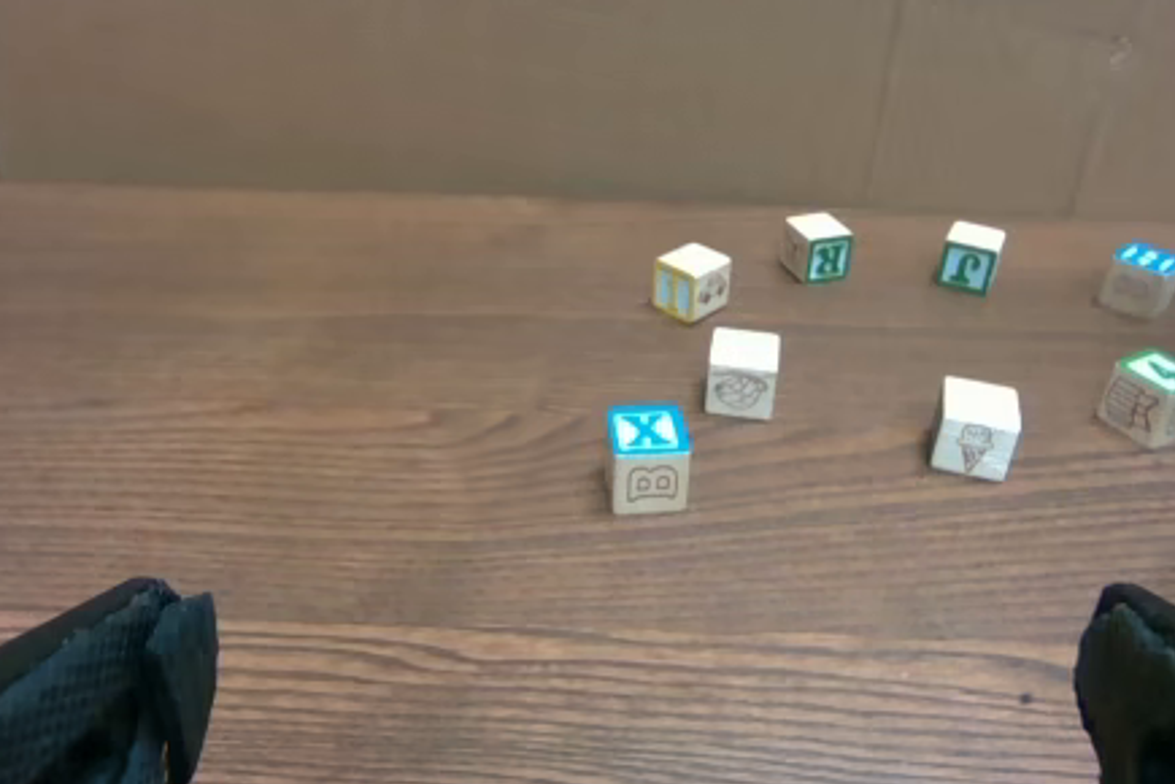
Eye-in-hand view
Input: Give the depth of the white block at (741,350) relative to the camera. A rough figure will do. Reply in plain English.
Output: 16 inches from the camera.
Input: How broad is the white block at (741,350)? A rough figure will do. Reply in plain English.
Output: It's about 1 inch across.
